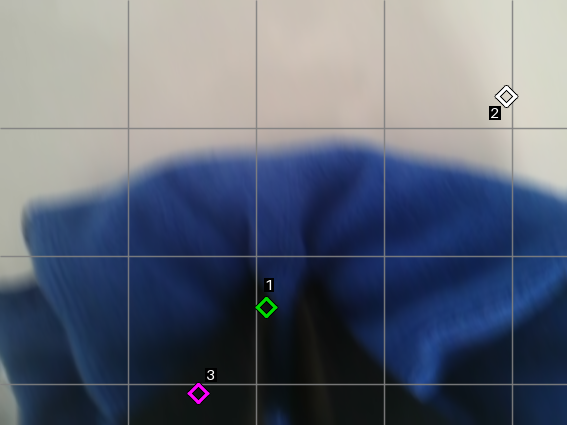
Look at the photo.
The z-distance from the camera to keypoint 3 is 6.6 cm.
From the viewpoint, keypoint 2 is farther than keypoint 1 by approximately 2.4 cm.
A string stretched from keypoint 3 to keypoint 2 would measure 11.0 cm.
